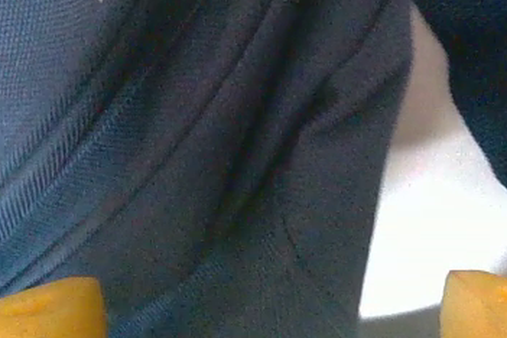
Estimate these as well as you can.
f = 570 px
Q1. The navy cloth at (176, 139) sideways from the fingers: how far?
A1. It comes to 14mm to the left.

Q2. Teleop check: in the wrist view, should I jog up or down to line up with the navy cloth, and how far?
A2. Should be 28mm up.

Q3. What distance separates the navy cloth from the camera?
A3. The camera is 87mm from the navy cloth.

